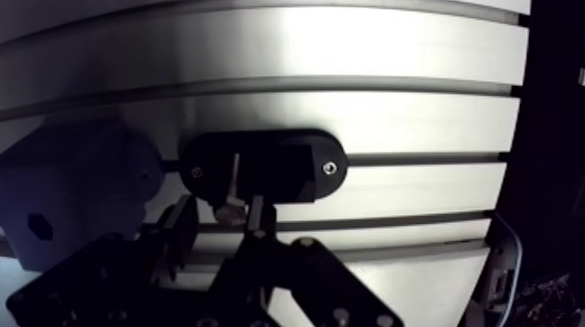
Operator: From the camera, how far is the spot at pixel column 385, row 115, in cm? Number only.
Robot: 20.6
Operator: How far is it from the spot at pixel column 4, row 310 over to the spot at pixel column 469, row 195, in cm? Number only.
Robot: 50.0
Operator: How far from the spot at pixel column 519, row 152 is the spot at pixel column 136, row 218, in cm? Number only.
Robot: 153.0
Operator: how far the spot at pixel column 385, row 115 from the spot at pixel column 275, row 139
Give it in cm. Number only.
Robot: 6.9
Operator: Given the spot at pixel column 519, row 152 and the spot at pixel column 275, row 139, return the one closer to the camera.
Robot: spot at pixel column 275, row 139
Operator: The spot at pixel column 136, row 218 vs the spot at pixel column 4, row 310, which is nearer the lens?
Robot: spot at pixel column 136, row 218
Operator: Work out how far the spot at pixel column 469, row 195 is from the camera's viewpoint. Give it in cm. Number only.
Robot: 23.3
